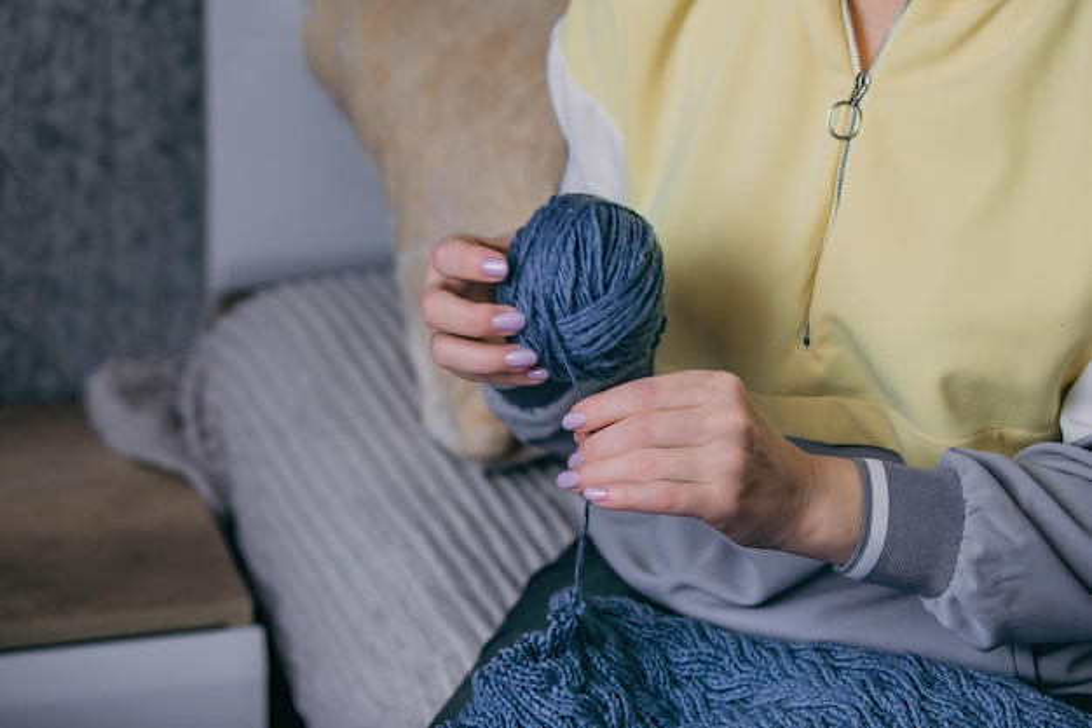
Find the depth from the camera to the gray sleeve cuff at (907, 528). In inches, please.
44.8in
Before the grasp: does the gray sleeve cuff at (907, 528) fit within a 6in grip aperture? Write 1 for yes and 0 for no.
1
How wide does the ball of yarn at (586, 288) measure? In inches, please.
3.6in
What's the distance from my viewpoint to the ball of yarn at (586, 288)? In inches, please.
45.6in
